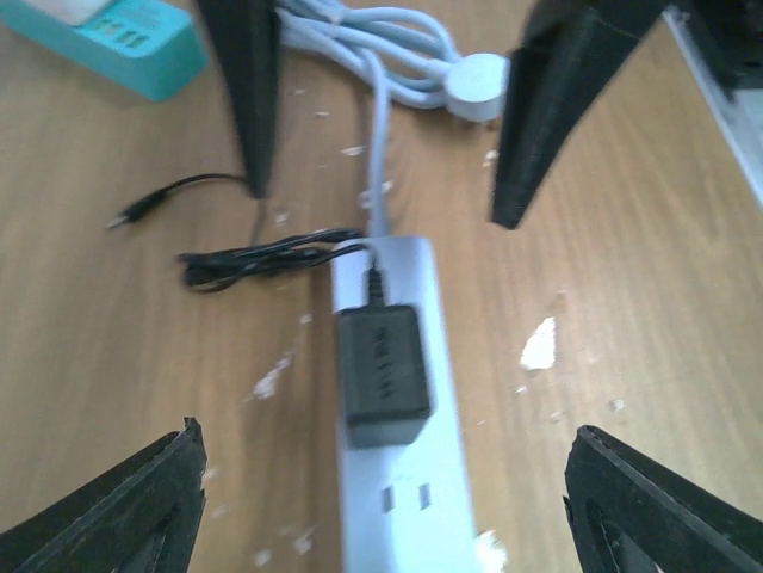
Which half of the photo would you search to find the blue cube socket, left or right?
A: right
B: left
B
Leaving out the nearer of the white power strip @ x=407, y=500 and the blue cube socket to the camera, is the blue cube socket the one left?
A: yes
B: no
A
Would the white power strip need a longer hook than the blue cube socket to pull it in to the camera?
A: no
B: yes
A
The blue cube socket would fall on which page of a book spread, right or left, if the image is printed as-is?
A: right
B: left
B
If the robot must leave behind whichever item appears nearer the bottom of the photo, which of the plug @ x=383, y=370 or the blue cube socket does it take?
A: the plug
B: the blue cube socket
B
